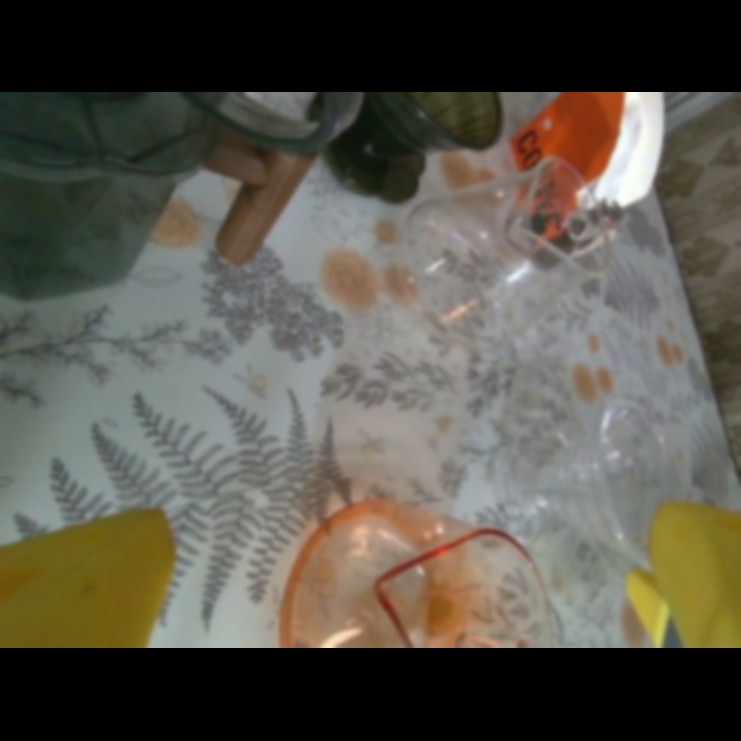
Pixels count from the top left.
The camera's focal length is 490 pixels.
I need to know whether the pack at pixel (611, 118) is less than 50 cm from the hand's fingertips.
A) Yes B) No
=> A) Yes
